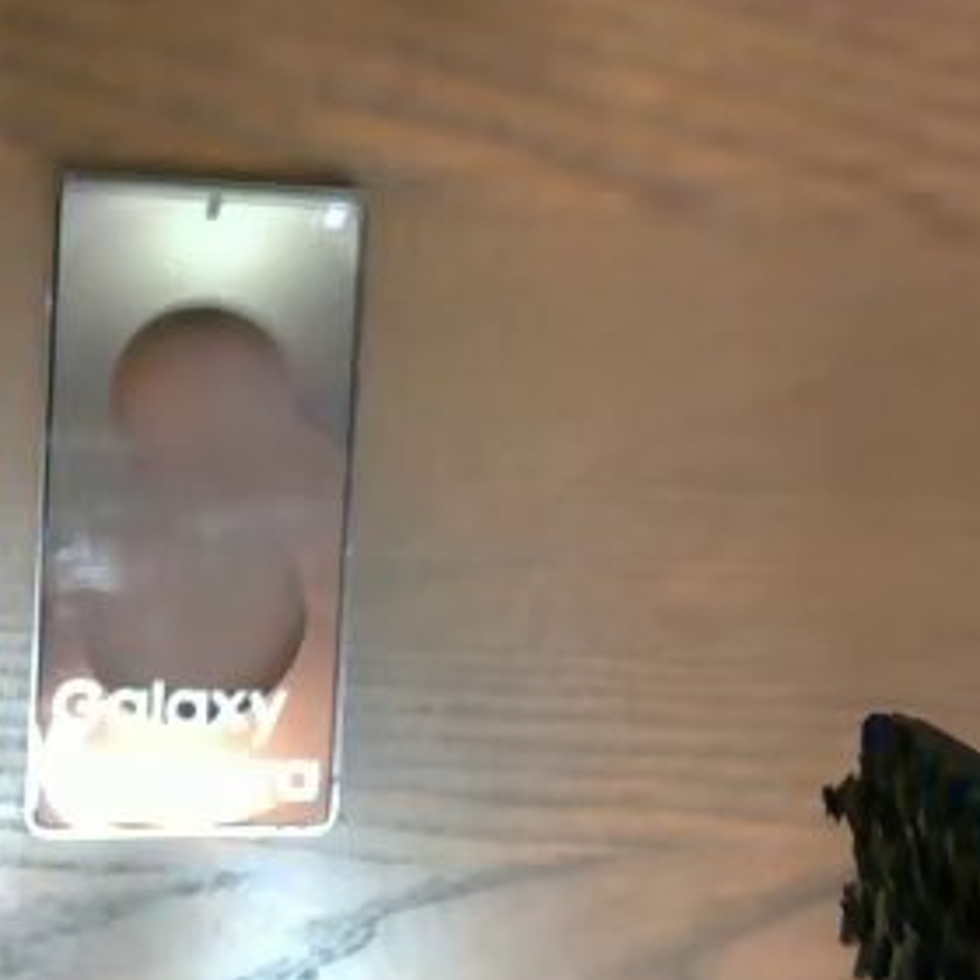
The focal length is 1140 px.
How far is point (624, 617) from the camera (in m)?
0.323
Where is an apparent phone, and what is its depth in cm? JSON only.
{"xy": [211, 267], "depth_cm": 28.4}
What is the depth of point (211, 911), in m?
0.305
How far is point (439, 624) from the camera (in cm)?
31.2
